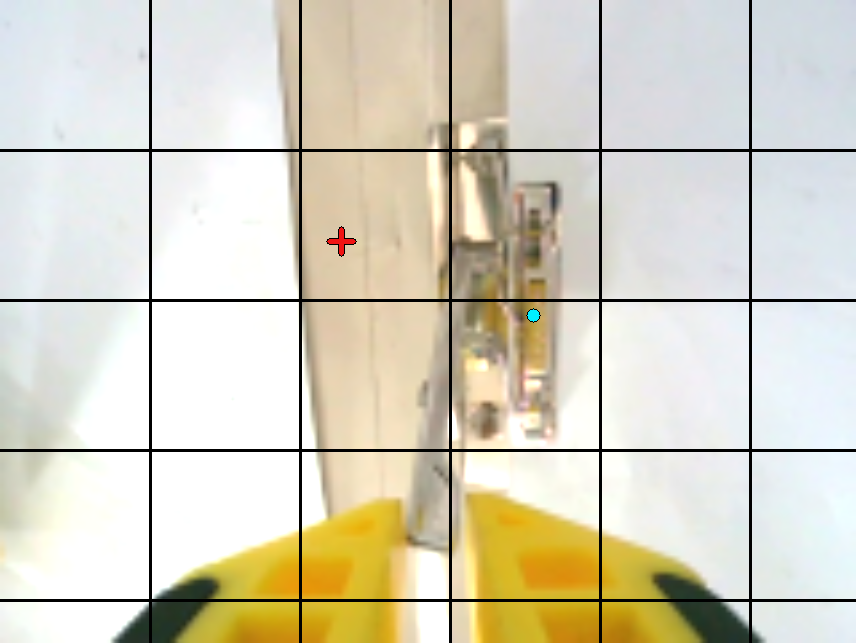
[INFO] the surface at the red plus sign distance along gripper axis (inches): 2.8
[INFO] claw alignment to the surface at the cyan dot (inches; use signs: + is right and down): [+1.0, -0.6]
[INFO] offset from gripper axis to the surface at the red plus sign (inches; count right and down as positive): [-1.0, -1.2]
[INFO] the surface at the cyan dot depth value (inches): 5.5
